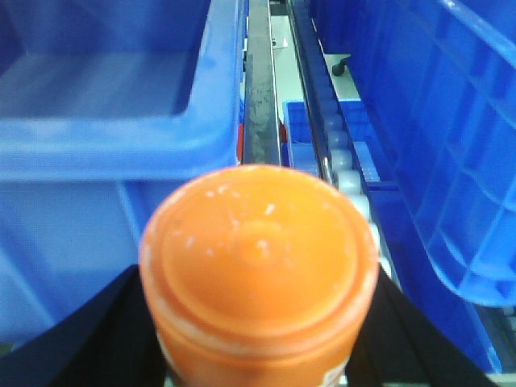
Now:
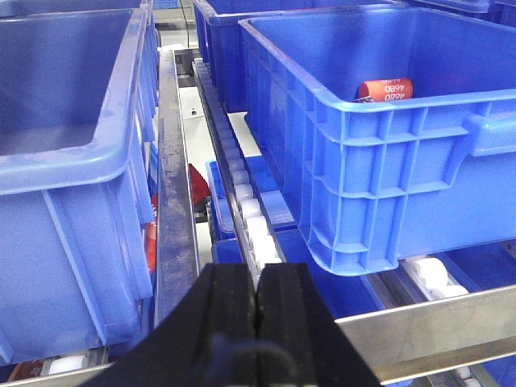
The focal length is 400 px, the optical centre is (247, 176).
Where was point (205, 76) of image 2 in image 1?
[299, 5]
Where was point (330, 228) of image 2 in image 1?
[469, 238]
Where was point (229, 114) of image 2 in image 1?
[325, 55]
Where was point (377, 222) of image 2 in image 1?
out of view
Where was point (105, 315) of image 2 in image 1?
hidden
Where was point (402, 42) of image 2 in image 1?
out of view
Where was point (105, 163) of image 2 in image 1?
[202, 151]
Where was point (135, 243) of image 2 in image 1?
hidden
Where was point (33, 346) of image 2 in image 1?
hidden
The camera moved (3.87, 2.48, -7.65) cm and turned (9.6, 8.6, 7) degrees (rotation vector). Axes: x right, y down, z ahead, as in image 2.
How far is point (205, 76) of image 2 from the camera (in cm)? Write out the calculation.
Same point in image 1: (299, 5)
Lens distortion: small
Without the rotation = (299, 5) rotated by (-9.6, -8.6, -7) degrees = (222, 79)
Shift in x = 222 − 205 = 17 px
Pixels from centre = 222 − 247 = -25 px
Depth = (focal length × move right − pixels from centre × move ahead) / shift = (400 × 3.87 − (-25) × (-7.65)) / 17 = (1548 − 191.25) / 17 = 1356.75 / 17 = 79.8 cm
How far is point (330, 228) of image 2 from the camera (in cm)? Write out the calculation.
Same point in image 1: (469, 238)
Lens distortion: small
Without the rotation = (469, 238) rotated by (-9.6, -8.6, -7) degrees = (411, 279)
Shift in x = 411 − 330 = 81 px
Pixels from centre = 411 − 247 = 164 px
Depth = (focal length × move right − pixels from centre × move ahead) / shift = (400 × 3.87 − 164 × (-7.65)) / 81 = (1548 − (-1254.6)) / 81 = 2802.6 / 81 = 34.6 cm
